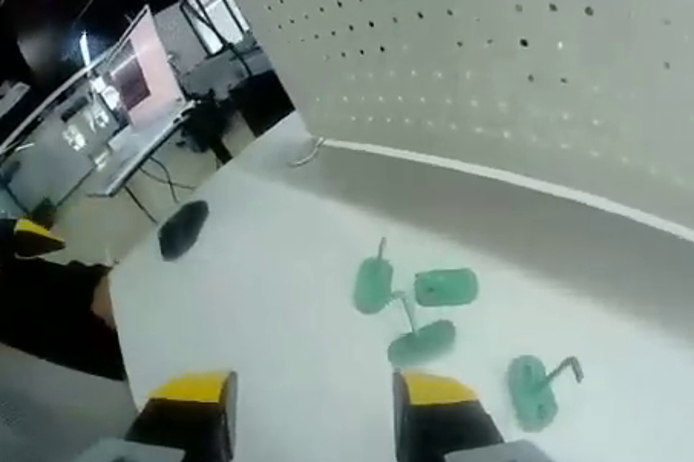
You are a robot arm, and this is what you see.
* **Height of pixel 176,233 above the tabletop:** 0.6 in
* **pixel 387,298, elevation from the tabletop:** 0.0 in
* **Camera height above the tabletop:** 7.6 in
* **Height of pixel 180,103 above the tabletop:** 5.1 in
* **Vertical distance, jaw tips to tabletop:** 3.0 in
